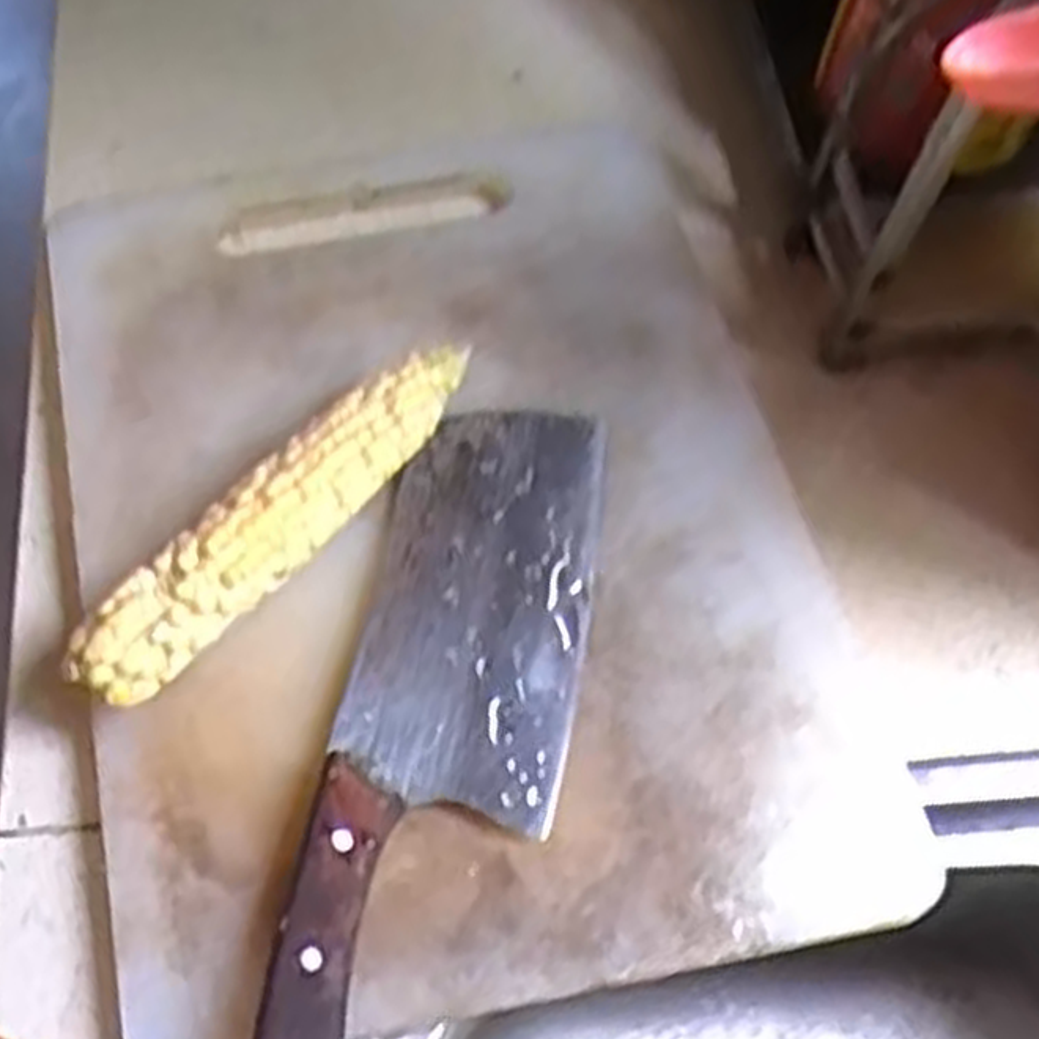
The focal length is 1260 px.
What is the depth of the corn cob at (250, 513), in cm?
49.5
